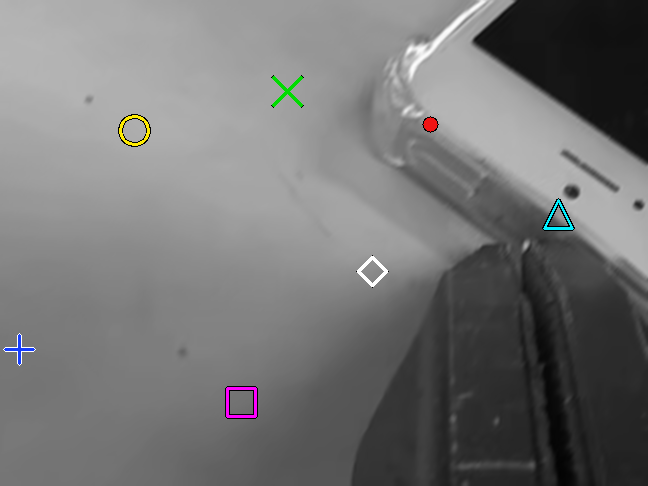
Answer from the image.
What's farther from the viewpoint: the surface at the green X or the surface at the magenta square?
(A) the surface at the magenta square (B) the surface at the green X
B
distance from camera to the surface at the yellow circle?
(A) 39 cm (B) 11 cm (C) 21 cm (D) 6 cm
B
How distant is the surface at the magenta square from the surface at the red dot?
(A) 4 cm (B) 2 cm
A
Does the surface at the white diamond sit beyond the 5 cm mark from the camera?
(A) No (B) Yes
B
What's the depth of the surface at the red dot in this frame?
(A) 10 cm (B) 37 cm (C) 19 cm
A
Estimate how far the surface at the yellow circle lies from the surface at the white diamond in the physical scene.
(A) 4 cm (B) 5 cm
A
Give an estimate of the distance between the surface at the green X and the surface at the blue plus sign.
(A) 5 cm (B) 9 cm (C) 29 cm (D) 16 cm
A
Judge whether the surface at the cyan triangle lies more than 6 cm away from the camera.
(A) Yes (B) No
A
